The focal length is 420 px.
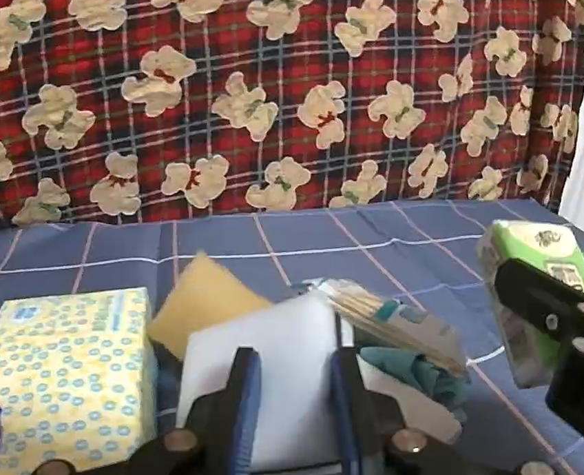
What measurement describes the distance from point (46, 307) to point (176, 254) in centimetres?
18.5

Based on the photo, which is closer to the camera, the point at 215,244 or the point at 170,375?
the point at 170,375

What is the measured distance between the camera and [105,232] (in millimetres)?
403

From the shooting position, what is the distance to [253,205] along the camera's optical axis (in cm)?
48.8

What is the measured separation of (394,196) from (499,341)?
29.3cm

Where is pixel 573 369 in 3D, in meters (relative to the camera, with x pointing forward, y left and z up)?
(0.080, -0.067, -0.030)

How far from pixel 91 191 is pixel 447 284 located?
1.217ft

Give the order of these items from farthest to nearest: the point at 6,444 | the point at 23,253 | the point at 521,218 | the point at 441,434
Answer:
the point at 521,218 > the point at 23,253 > the point at 441,434 > the point at 6,444

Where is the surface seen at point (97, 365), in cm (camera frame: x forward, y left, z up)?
(15.7, 8.2, -5.3)

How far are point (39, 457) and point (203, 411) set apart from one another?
0.257 ft

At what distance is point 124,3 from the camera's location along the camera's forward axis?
335 millimetres

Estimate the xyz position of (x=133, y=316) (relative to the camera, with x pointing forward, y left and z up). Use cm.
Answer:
(19.5, 7.8, -3.8)

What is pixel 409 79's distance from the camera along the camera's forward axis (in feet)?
1.542

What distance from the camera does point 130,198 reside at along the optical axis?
1.442 ft

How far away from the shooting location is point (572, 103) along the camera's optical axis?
516 mm

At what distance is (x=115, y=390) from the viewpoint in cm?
14.7

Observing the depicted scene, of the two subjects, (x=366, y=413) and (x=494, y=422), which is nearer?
(x=366, y=413)

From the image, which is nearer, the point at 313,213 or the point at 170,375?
the point at 170,375

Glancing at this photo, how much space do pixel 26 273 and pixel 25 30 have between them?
231mm

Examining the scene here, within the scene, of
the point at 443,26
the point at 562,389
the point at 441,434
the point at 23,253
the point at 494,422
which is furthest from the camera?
the point at 443,26

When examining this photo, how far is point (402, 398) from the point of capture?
185 millimetres

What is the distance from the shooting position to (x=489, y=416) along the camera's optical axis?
0.678 feet

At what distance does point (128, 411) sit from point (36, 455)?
0.040 meters
